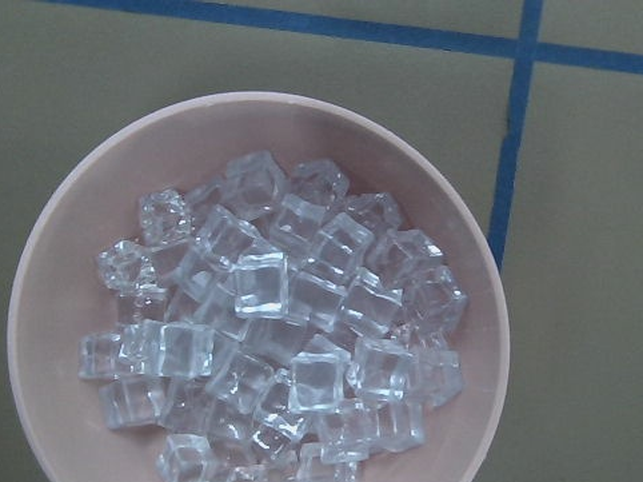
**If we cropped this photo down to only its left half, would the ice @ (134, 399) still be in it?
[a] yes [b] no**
a

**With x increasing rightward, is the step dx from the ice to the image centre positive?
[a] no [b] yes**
b

